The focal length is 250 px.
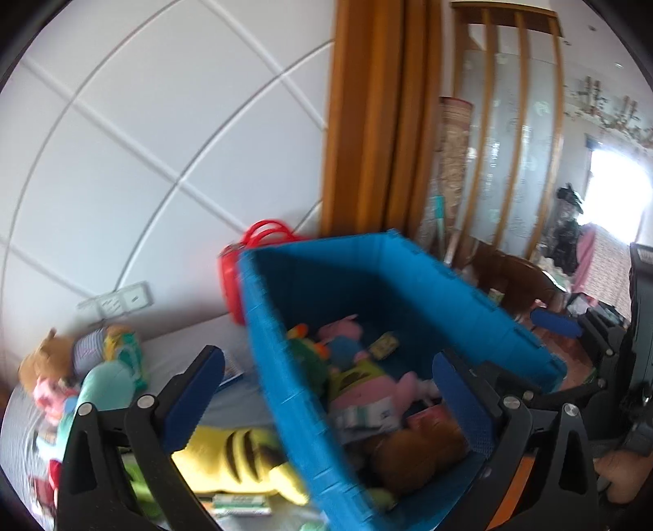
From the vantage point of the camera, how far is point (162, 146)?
1.566 feet

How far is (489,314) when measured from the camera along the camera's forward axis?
1.341 ft

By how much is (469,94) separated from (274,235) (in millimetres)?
1384

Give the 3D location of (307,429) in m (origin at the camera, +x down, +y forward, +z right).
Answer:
(0.154, 0.220, -0.018)

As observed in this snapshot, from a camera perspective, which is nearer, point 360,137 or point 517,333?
point 517,333

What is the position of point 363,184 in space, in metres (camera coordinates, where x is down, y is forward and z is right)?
(-0.301, 0.784, 0.124)

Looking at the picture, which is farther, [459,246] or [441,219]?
[459,246]

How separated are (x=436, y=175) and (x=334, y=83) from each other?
0.660 m

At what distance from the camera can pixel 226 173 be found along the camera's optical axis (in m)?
0.627

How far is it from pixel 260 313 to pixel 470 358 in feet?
1.416

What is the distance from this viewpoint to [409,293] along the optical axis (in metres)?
0.618

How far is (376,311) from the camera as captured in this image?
75.7 centimetres

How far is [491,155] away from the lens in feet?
3.481

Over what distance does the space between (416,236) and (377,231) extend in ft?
0.896

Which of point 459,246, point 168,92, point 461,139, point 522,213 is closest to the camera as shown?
point 168,92

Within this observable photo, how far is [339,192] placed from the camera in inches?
30.01

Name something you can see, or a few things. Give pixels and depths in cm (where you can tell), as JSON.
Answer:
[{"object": "yellow striped plush", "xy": [233, 454], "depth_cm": 32.3}, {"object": "blue storage crate", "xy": [429, 282], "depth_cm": 55.4}, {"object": "grey table", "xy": [229, 404], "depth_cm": 51.1}, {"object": "red basket", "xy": [233, 278], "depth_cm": 63.8}, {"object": "small green-white box", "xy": [241, 505]}]

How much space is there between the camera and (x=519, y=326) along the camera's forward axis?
0.353m
